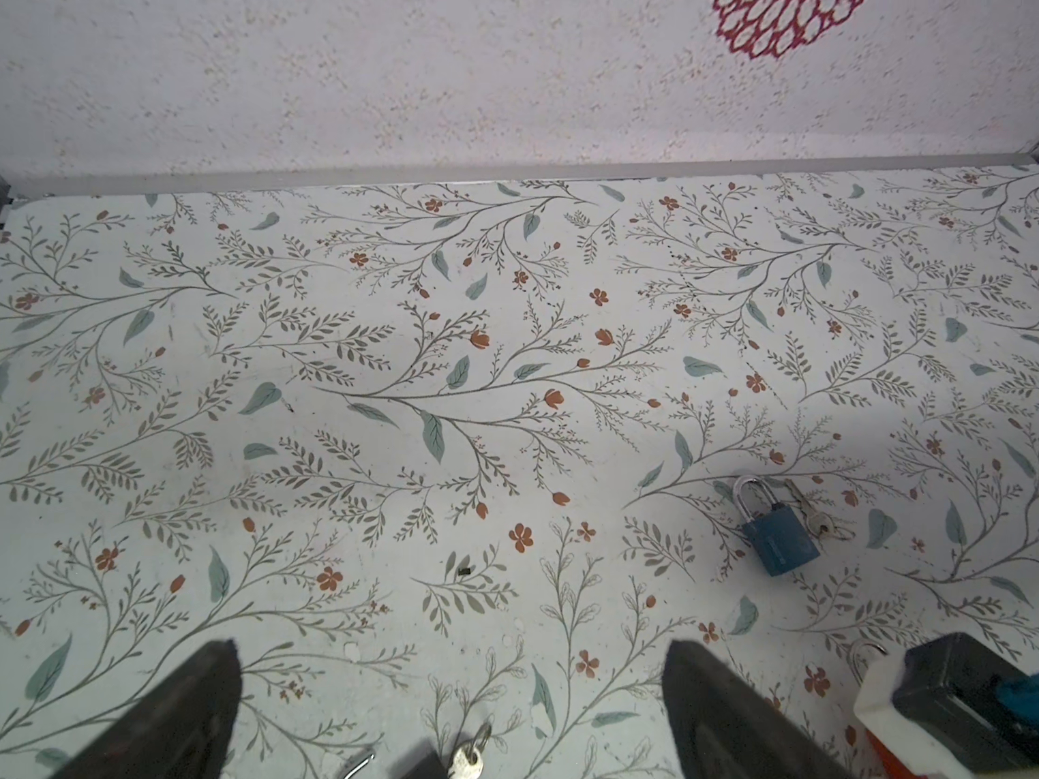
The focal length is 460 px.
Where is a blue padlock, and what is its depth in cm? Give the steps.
Pixel: (778, 538)
Endpoints: (745, 538), (791, 508)
Size in pixels = sqrt((791 - 745)**2 + (538 - 508)**2) = 55 px
True size ~ 3.9 cm
Distance from the camera = focal length * true size / size in pixels = 460 * 3.9 / 55 = 32.6 cm
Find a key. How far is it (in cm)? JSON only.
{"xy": [470, 759], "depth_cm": 25.5}
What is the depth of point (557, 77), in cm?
43.2
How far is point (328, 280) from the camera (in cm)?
39.1
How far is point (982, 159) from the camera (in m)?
0.528
